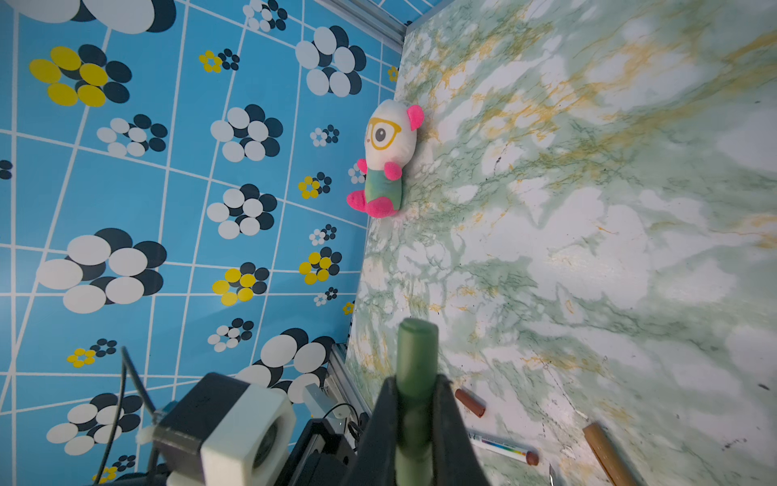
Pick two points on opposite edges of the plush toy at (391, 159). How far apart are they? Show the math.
Actual size ≈ 7.3 cm
Edges: (366, 152), (406, 164)
Size in pixels = √((406 − 366)² + (164 − 152)²) = 42 px
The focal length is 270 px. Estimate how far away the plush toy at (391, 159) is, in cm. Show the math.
Depth = focal length × actual size ÷ size in pixels = 270 × 7.3 ÷ 42 = 46.9 cm
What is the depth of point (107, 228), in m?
0.437
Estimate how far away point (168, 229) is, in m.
0.480
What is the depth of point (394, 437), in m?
0.065
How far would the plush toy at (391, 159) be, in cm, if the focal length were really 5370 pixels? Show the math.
Depth = focal length × actual size ÷ size in pixels = 5370 × 7.3 ÷ 42 = 933.4 cm
